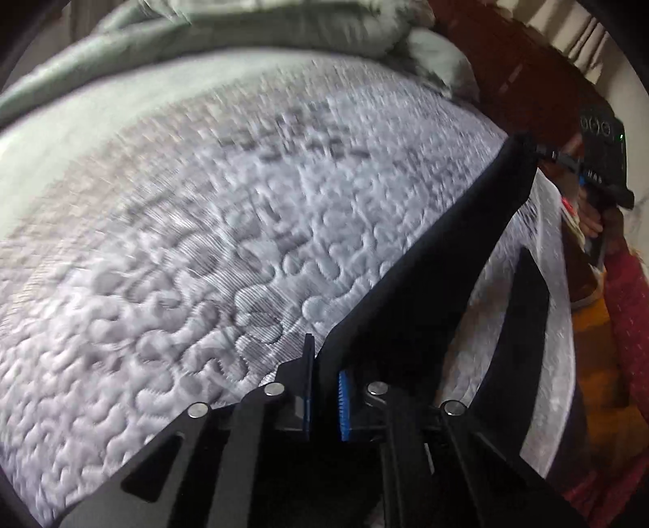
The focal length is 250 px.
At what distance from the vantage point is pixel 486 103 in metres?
0.610

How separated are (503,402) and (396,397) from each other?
180 mm

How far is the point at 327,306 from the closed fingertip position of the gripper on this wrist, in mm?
38

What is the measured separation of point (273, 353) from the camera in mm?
143

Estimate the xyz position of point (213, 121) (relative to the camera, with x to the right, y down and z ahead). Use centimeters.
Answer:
(-12.2, -17.2, 21.9)

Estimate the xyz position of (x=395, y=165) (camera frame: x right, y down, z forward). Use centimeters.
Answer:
(8.1, -12.4, 25.3)

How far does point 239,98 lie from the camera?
250 millimetres

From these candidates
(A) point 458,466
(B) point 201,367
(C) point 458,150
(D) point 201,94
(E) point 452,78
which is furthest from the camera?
(E) point 452,78

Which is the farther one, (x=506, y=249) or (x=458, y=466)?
(x=506, y=249)

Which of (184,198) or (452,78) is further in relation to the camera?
(452,78)

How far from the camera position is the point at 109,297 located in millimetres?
122

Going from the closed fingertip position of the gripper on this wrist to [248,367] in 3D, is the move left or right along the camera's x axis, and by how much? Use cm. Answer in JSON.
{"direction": "left", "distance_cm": 4.3}

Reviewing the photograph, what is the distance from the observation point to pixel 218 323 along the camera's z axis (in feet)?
0.458

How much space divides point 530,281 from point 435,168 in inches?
7.79

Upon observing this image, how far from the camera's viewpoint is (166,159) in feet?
0.596

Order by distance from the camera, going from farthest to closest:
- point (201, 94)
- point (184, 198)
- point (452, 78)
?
1. point (452, 78)
2. point (201, 94)
3. point (184, 198)

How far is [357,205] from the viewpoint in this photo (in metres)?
0.210

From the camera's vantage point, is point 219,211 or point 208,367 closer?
point 208,367

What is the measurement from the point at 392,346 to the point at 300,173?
6.37 inches

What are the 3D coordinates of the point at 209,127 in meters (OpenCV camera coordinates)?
(-0.122, -0.159, 0.213)

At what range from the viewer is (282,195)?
7.61 inches

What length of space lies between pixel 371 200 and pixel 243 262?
0.418ft

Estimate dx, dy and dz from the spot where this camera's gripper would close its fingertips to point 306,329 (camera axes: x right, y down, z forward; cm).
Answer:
(-1.0, -0.1, 2.4)

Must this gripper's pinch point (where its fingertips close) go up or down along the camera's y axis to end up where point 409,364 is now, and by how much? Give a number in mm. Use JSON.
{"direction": "down", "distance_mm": 23}

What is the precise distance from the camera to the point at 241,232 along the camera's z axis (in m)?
0.169

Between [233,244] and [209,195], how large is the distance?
0.170 feet

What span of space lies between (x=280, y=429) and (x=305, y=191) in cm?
18.1
